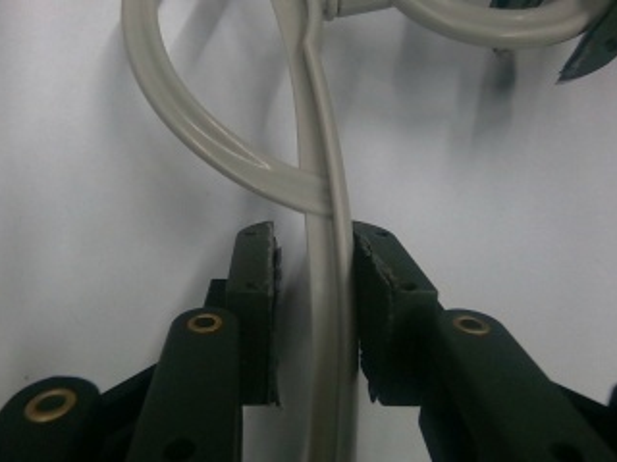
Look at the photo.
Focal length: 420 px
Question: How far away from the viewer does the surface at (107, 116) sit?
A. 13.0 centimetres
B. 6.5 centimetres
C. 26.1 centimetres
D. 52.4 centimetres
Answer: A

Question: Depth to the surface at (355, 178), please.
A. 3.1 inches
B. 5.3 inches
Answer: B

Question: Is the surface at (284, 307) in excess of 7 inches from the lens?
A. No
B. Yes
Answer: A

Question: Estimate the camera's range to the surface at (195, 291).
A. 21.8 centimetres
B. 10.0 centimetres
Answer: B

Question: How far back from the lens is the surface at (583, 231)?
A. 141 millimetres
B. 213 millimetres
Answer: A

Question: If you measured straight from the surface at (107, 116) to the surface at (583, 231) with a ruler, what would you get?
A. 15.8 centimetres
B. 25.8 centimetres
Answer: A

